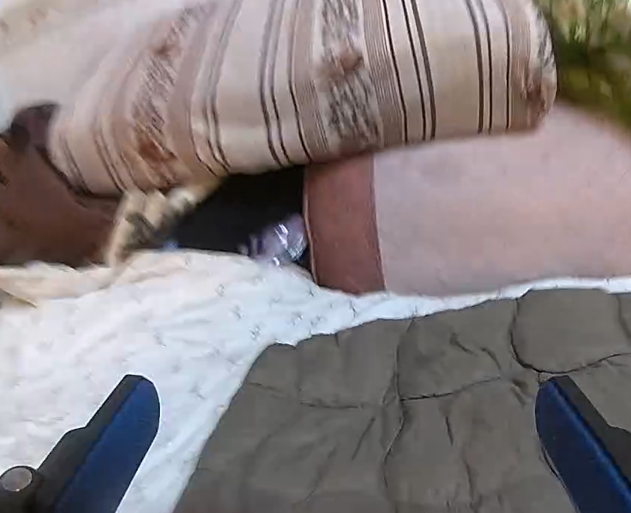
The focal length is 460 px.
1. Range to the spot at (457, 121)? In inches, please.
22.1in
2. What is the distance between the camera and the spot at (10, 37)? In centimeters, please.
85.2cm
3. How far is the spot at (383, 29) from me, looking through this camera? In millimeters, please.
531mm
